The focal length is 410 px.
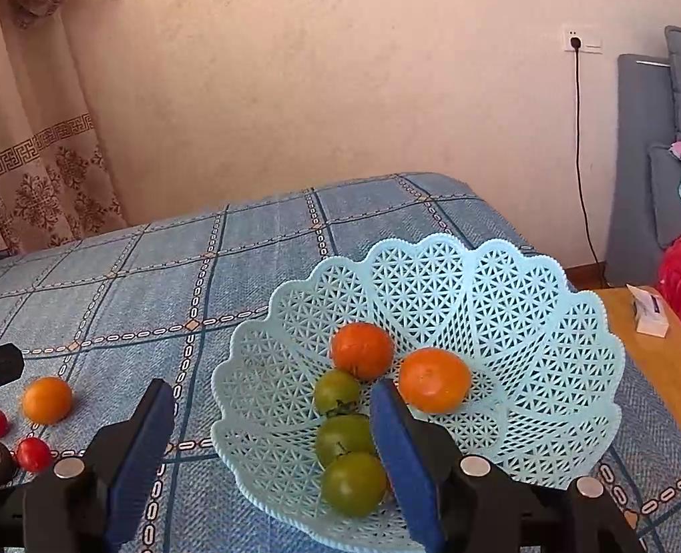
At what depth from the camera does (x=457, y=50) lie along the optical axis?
1.021 metres

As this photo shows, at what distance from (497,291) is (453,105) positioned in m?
1.009

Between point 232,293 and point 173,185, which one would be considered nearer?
point 232,293

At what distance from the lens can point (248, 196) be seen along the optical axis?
118.9 centimetres

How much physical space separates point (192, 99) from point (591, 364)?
3.724 ft

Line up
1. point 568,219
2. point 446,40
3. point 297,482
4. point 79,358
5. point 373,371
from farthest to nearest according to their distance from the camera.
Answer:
point 568,219
point 446,40
point 79,358
point 373,371
point 297,482

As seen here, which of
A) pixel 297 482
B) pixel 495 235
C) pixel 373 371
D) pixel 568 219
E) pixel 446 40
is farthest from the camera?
pixel 568 219

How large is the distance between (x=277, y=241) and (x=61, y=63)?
97.5cm

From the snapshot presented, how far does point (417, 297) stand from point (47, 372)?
1.074 feet

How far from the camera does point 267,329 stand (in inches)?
10.07

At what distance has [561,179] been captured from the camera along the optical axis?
1244 millimetres

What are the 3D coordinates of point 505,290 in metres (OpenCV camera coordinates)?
(0.111, 0.009, 0.259)

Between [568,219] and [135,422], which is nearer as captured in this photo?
[135,422]

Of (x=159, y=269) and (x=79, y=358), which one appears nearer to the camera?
(x=79, y=358)

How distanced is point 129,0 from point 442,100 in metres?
0.936

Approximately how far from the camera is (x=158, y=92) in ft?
3.278

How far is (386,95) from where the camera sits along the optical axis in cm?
107.9

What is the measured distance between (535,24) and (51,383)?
1399mm

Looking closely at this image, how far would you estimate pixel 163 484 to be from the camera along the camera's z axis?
20.7 centimetres

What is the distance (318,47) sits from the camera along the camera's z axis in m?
0.993

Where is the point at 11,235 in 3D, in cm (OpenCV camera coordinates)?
(-67.8, -9.2, 65.3)

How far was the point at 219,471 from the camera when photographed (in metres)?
0.215

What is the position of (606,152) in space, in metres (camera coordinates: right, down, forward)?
(0.970, -0.434, 1.197)
